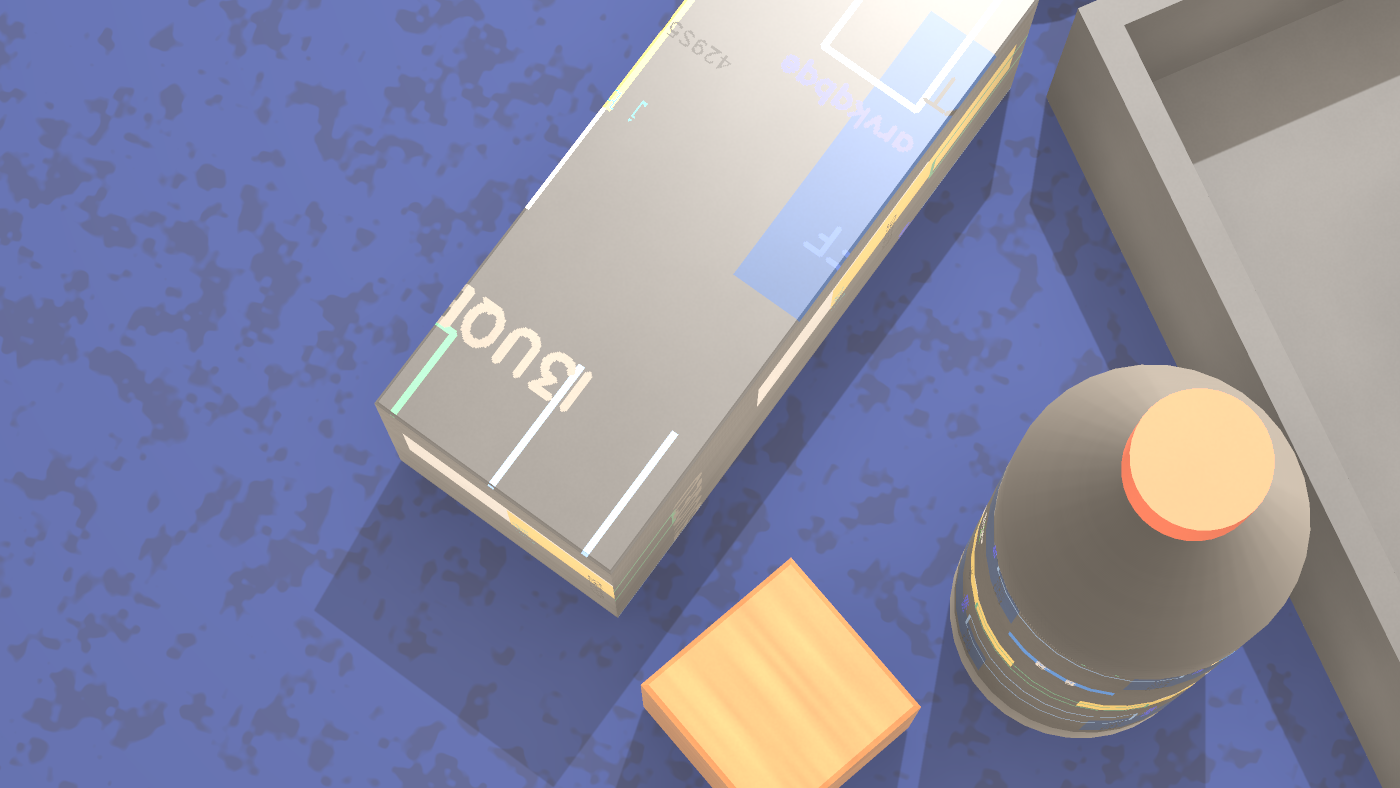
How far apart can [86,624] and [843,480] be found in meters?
0.211

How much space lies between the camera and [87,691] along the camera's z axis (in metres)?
0.851

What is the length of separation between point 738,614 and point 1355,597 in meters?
0.156

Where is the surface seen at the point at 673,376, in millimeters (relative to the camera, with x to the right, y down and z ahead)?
(-7, -4, 793)

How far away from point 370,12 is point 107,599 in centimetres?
18.2

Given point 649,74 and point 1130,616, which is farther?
point 649,74

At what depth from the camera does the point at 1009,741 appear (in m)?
0.849

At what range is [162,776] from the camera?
84.6 cm

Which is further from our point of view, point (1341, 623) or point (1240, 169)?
point (1240, 169)

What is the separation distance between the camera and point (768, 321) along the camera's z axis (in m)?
0.796

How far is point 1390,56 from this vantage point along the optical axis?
2.912 feet

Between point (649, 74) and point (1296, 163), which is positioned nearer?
point (649, 74)

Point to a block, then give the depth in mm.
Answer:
(779, 693), 800 mm

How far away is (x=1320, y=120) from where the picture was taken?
0.884 m

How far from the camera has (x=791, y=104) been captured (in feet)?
2.651

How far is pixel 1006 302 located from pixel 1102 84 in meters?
0.079

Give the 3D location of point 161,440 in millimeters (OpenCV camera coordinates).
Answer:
(-149, 13, 866)

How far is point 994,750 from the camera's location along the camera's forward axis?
848 mm
